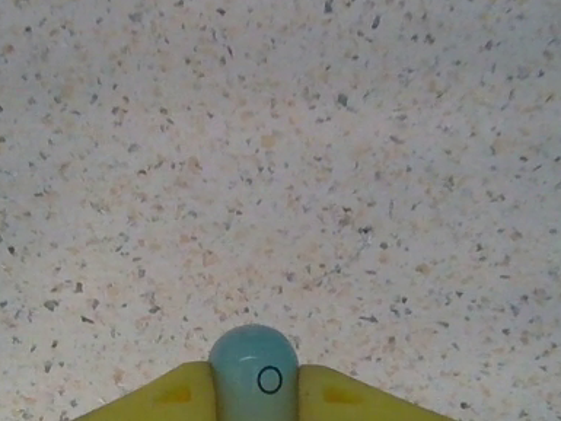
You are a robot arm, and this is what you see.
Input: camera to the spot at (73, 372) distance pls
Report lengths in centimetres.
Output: 17.1 centimetres
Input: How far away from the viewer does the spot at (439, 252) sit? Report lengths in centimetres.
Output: 17.9 centimetres
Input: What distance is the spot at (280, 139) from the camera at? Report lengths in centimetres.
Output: 17.9 centimetres
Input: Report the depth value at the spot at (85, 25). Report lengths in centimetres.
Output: 17.9 centimetres
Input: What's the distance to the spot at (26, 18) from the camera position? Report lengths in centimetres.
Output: 17.9 centimetres
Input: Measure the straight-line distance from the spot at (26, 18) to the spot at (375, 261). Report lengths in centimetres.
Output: 13.6 centimetres
